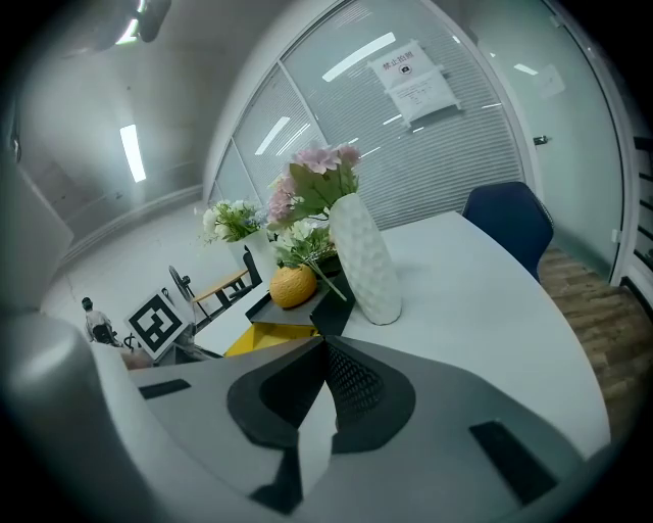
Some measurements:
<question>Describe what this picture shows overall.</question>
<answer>A fisheye view from a gripper shows a white table in an indoor room, with flowers in white vases and an orange round object on it. A dark blue chair stands by the table, near a glass partition with blinds and a paper sign. Farther back on the left are a black-and-white square marker and a person.</answer>
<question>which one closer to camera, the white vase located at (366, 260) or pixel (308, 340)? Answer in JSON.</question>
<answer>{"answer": "pixel (308, 340)"}</answer>
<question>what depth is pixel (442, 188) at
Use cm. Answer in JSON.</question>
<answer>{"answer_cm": 71.1}</answer>
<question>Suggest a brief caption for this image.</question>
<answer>Gripper facing flowers on a white table</answer>
